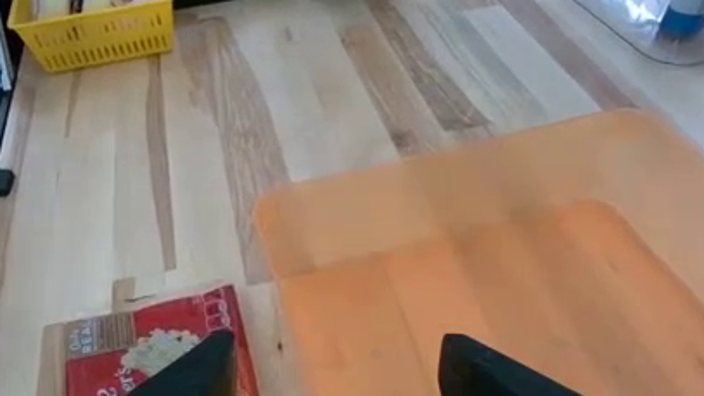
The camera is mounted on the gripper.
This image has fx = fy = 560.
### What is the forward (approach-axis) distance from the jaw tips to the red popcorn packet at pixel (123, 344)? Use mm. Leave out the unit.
192

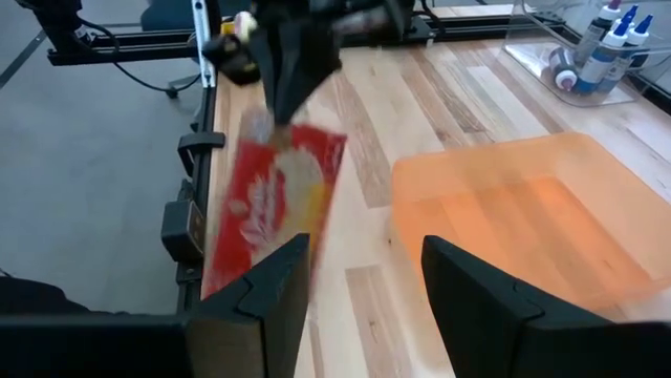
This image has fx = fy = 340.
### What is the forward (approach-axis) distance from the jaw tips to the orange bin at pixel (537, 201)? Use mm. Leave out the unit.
295

